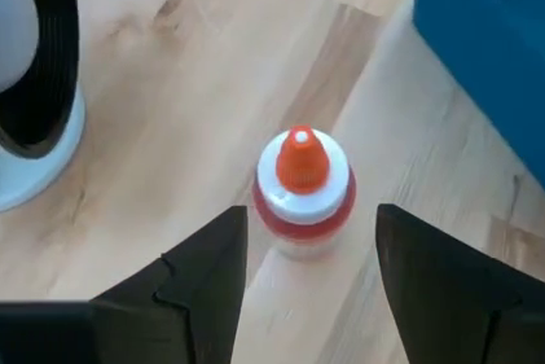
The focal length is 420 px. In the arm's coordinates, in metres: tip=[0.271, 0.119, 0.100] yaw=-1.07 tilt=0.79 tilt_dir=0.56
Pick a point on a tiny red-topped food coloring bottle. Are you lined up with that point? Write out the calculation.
Tiny red-topped food coloring bottle: pixel (302, 191)
Where the gripper would land, going straight down: (315, 246)
Error right in the picture ≈ -0.004 m
Error up in the picture ≈ 0.011 m
Picture right, in the arm's axes = (cos(yaw), sin(yaw)) = (cos(-1.07), sin(-1.07)) = (0.480, -0.877)
Picture up, in the arm's axes = (-sin(yaw), cos(yaw)) = (0.877, 0.480)
Move = error right · picture right + error up · picture up = -0.004 · (0.480, -0.877) + 0.011 · (0.877, 0.480) = (0.008, 0.009) m
New position = tip + move = (0.271, 0.119) + (0.008, 0.009) = (0.279, 0.128) m
Length of the move = √(0.008² + 0.009²) = 0.012 m
Lined up (within 0.02 m)? 0.012 < 0.02, so yes
